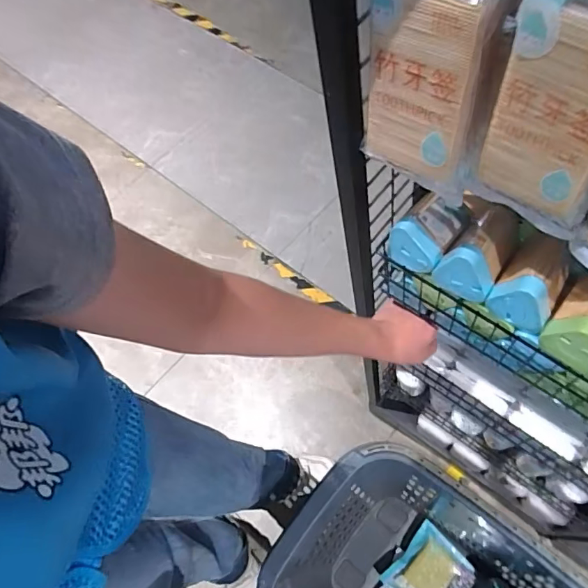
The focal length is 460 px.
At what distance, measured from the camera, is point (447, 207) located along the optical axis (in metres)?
0.430

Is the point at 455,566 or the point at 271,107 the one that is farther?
the point at 271,107

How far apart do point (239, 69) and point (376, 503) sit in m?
1.770

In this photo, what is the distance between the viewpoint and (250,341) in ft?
1.224

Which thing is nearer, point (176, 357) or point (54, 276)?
point (54, 276)

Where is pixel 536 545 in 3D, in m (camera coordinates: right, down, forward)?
(0.370, 0.384, 0.617)

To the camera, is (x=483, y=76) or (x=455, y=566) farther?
(x=455, y=566)

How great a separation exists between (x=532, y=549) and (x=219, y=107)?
6.226 feet

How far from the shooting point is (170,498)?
0.576 metres

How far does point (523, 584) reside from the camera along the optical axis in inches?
31.24

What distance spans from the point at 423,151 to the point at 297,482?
94.0 cm

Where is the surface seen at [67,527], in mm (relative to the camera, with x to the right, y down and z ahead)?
(-111, 118, 238)

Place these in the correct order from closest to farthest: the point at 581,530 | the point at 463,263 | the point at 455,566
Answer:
the point at 463,263, the point at 581,530, the point at 455,566

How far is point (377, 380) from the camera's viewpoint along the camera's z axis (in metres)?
1.061

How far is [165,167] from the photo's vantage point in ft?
5.997

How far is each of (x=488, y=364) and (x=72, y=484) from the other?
50.2 cm

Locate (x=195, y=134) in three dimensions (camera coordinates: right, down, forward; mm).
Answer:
(-357, -599, 1898)

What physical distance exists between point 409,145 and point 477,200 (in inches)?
6.74

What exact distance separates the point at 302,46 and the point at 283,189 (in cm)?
61.0

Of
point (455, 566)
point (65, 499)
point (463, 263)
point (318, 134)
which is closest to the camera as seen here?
point (65, 499)

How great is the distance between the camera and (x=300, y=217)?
5.023 feet

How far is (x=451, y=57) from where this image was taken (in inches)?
10.00

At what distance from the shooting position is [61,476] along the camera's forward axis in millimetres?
239
